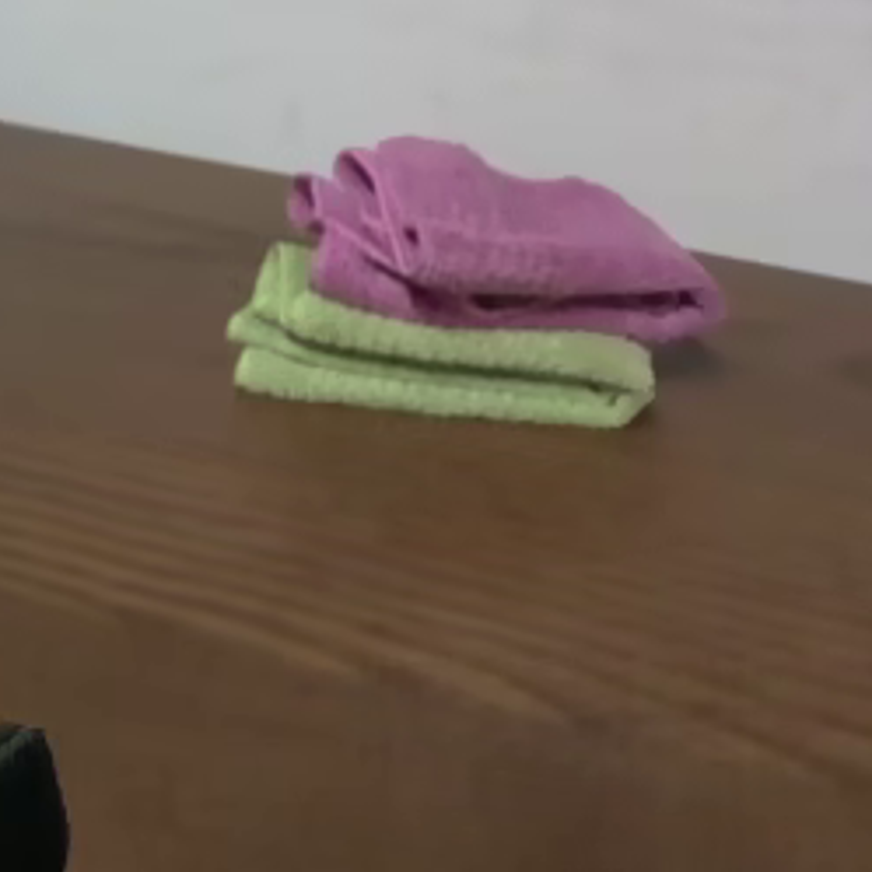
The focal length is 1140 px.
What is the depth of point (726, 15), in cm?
59.7
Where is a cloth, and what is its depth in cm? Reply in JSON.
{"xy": [341, 355], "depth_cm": 43.7}
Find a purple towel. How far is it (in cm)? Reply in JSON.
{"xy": [460, 246], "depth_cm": 42.0}
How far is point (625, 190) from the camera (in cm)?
64.8
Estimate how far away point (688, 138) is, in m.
0.628
